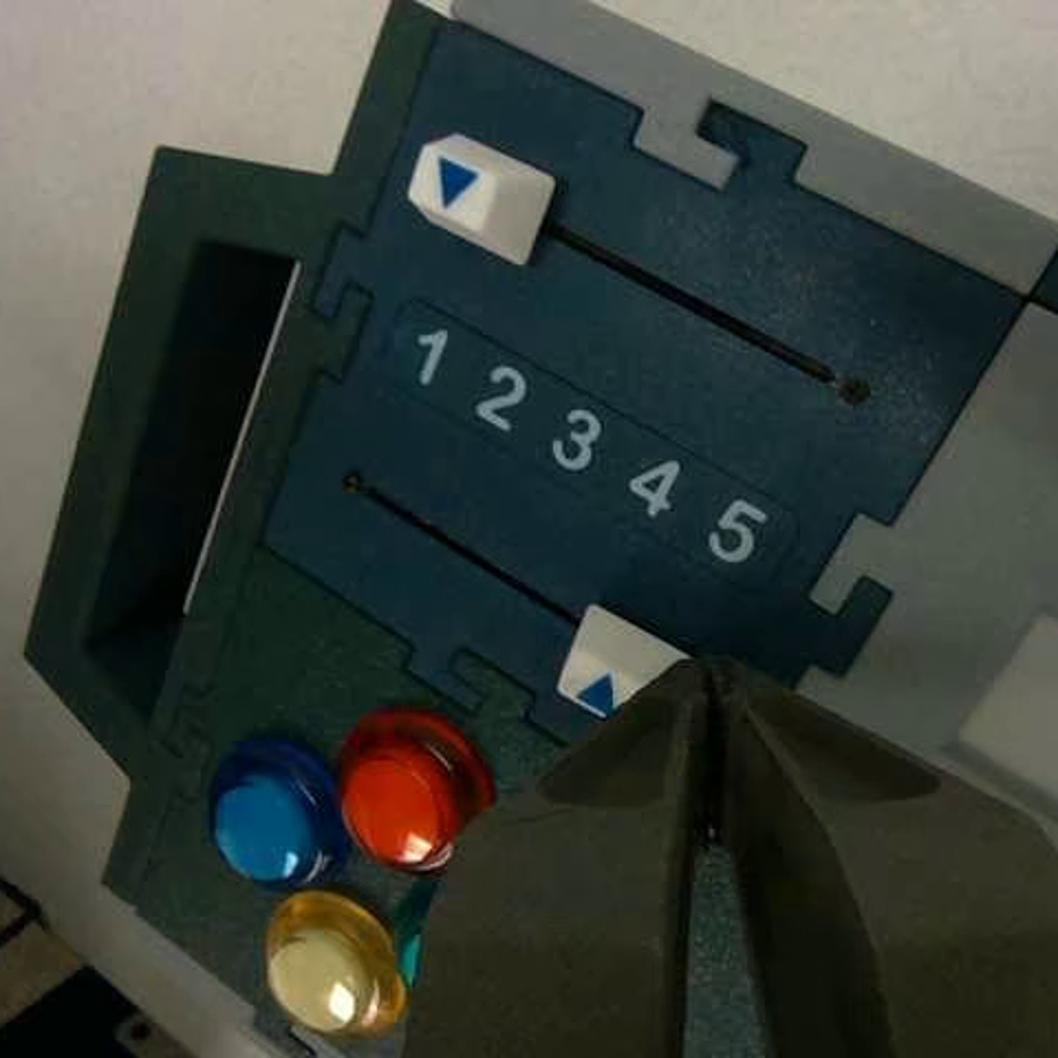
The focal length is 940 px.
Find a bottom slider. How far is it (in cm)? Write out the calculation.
Pixel: (618, 664)
Edge pixels: (594, 712), (639, 628)
Size in the image = √((639 − 594)² + (712 − 628)²) = 95 px
Actual size ≈ 1.5 cm
Depth = focal length × actual size ÷ size in the image = 940 × 1.5 ÷ 95 = 14.8 cm
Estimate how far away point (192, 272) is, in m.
0.17
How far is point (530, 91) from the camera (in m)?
0.14
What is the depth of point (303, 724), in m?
0.18
